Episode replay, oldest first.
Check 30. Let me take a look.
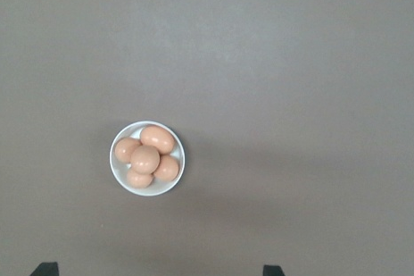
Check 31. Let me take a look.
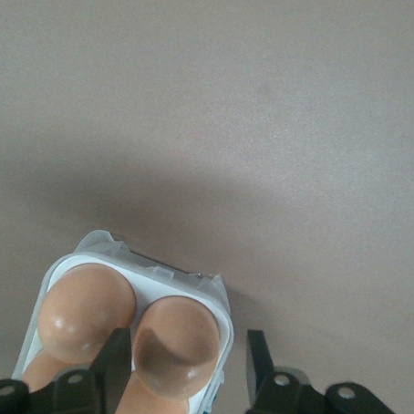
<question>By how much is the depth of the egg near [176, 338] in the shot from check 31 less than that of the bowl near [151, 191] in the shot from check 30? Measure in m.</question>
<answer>0.398</answer>
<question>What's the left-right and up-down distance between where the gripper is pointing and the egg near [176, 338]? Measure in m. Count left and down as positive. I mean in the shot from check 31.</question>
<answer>(0.006, -0.008)</answer>
